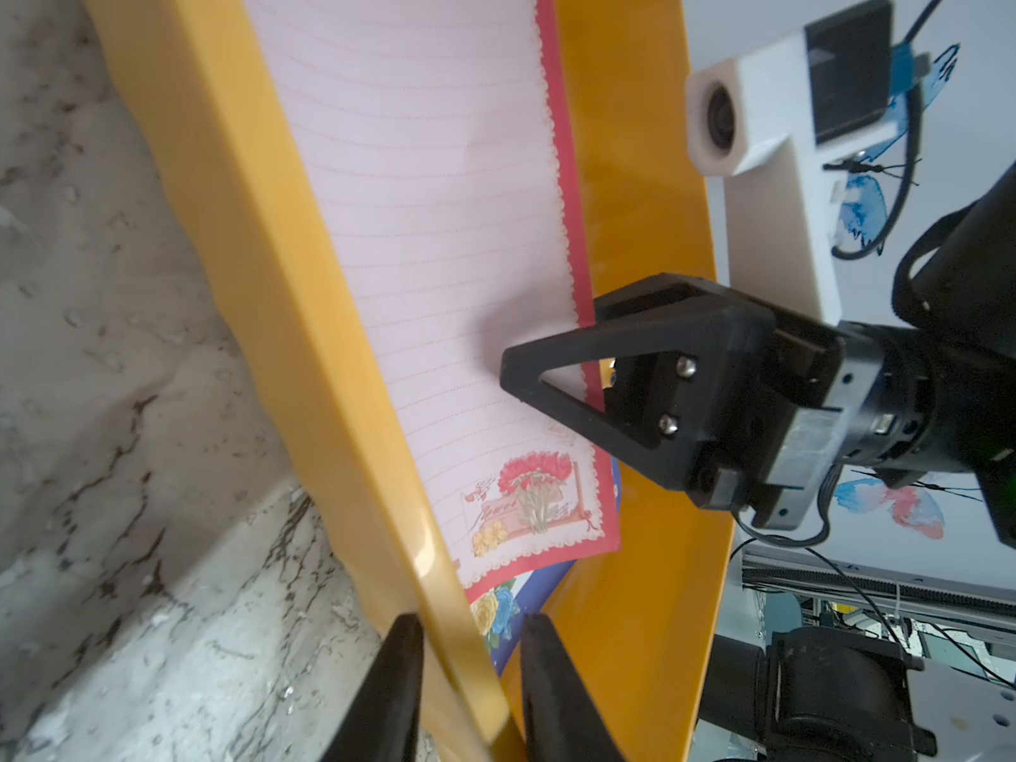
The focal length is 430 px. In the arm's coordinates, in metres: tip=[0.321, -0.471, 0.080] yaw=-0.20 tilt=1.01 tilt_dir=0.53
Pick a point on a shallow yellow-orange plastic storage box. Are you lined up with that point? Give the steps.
Shallow yellow-orange plastic storage box: at (632, 607)
Spot straight below the gripper: (322, 579)
Error right in the picture ≈ 0.157 m
Error up in the picture ≈ -0.039 m
Picture right, in the arm's axes = (cos(yaw), sin(yaw)) = (cos(-0.20), sin(-0.20)) = (0.980, -0.199)
Picture up, in the arm's axes = (-sin(yaw), cos(yaw)) = (0.199, 0.980)
Move = error right · picture right + error up · picture up = 0.157 · (0.980, -0.199) + (-0.039) · (0.199, 0.980) = (0.146, -0.069) m
Target = tip + move = (0.321, -0.471) + (0.146, -0.069) = (0.467, -0.540) m
Length of the move = √(0.146² + (-0.069)²) = 0.161 m
Lined up (within 0.02 m)? 0.161 ≥ 0.02, so no
